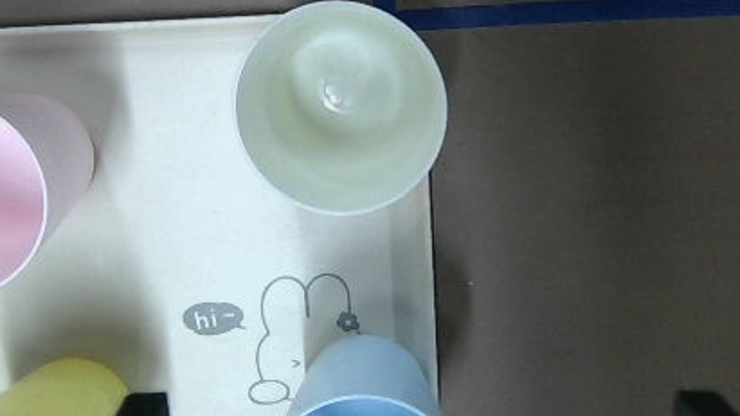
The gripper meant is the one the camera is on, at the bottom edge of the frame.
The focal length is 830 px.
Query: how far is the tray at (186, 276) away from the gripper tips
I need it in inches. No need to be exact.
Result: 10
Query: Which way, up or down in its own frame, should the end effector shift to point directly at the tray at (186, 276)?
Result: down
